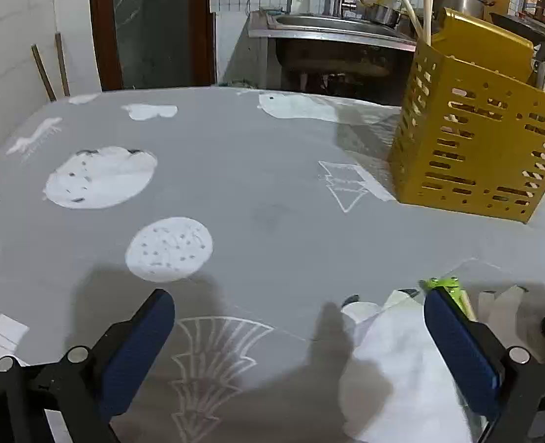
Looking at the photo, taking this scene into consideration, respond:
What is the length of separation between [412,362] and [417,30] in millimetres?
254

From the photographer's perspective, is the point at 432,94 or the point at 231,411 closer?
the point at 231,411

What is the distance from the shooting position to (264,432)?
12.1 cm

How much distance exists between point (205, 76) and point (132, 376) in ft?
5.114

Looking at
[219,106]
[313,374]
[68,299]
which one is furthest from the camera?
[219,106]

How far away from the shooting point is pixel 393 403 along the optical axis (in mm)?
129

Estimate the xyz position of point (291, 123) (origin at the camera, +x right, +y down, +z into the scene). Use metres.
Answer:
(0.020, -0.107, 0.320)

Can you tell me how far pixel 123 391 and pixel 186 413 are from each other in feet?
0.244

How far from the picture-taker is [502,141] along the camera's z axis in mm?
182

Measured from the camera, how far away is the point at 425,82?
7.50 inches

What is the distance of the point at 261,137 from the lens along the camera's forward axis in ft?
0.985

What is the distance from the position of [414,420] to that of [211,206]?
0.198 m

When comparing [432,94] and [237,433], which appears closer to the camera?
[237,433]

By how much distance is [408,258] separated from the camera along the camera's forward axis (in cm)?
19.9

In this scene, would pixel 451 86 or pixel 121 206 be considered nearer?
pixel 451 86

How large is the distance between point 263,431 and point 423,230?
0.600 feet

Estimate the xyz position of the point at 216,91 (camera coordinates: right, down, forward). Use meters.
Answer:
(-0.079, -0.174, 0.381)

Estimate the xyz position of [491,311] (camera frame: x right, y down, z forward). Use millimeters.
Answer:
(149, 65, 163)

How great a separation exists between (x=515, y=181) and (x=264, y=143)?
0.241m

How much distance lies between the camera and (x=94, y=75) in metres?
1.298

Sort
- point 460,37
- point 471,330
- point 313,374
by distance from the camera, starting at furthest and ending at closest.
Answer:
point 460,37, point 313,374, point 471,330

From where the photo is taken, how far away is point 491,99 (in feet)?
0.542

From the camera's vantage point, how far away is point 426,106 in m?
0.190
